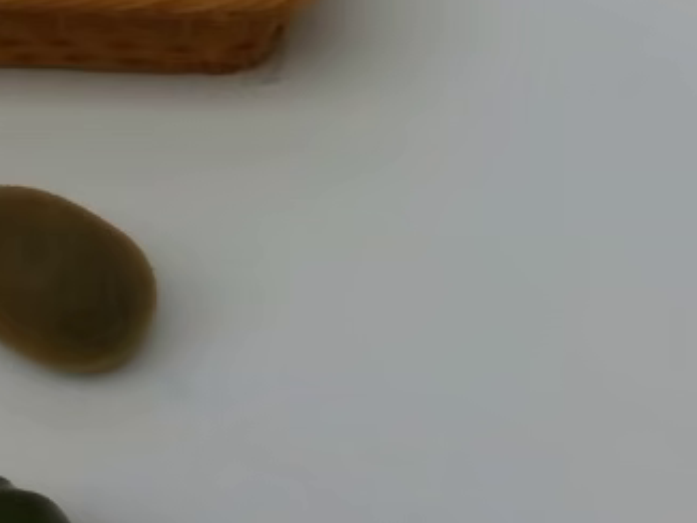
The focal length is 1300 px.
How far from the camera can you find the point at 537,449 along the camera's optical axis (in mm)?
439

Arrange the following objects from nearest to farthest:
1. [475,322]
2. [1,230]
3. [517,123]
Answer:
1. [1,230]
2. [475,322]
3. [517,123]

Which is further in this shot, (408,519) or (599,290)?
(599,290)

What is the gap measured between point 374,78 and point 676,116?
0.411 feet

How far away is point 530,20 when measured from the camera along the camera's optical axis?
57.8 centimetres

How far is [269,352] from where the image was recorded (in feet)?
1.501

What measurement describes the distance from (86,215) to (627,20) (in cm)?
27.5

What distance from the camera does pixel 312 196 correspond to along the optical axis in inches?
19.91

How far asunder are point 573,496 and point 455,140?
0.162m

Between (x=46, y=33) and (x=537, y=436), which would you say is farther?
(x=46, y=33)

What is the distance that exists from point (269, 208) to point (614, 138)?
0.476 ft

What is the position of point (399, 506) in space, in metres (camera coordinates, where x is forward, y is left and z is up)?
(0.422, -0.016, -0.078)

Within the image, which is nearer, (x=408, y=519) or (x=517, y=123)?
(x=408, y=519)

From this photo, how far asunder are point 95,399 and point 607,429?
0.566ft

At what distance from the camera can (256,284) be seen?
1.563ft

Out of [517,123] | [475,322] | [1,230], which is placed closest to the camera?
[1,230]

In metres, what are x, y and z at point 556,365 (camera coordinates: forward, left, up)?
(0.460, -0.072, -0.036)

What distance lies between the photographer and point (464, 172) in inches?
20.37

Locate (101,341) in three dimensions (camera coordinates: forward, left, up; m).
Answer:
(0.414, 0.078, -0.026)

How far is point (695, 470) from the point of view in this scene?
1.434ft

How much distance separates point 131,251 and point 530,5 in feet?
0.806

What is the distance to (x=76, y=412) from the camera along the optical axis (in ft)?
1.438

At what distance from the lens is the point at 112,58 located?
533 mm
